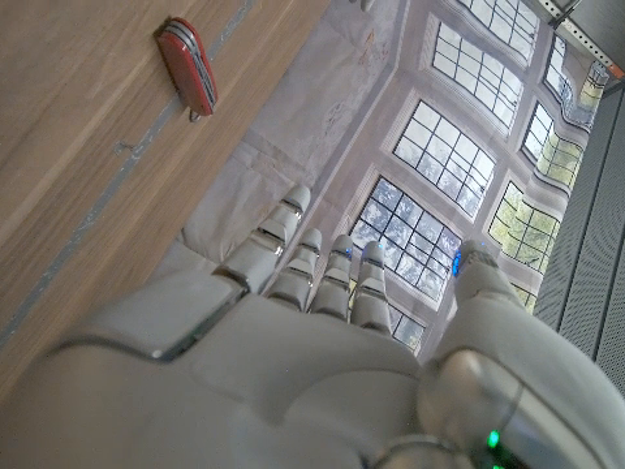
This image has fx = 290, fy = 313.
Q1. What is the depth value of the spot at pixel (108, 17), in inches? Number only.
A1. 10.1

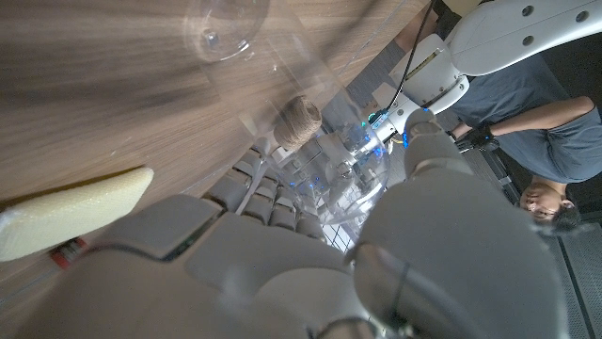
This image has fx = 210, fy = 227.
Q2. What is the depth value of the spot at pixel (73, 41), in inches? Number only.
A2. 3.7

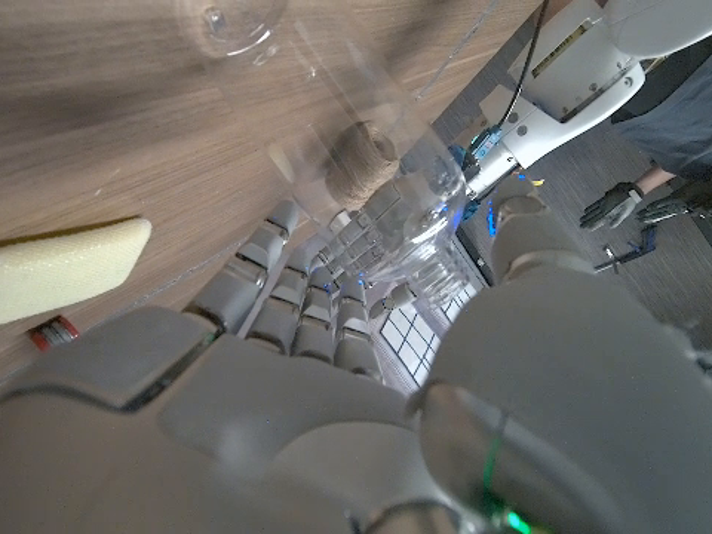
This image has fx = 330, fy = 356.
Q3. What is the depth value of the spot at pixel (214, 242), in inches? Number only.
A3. 16.5

